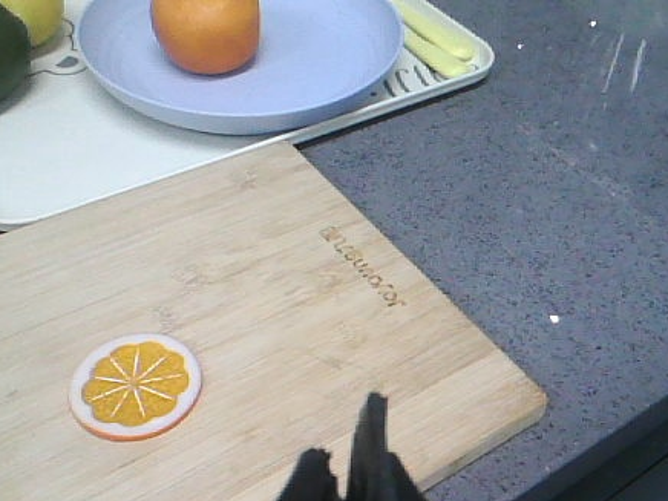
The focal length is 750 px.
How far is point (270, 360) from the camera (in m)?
0.358
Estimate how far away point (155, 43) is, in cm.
56.3
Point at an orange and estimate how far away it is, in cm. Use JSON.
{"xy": [210, 37], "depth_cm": 49.3}
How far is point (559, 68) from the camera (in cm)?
56.1
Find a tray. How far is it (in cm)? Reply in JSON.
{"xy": [60, 146], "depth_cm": 47.9}
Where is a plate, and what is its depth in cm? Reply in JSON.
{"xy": [327, 52], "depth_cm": 56.4}
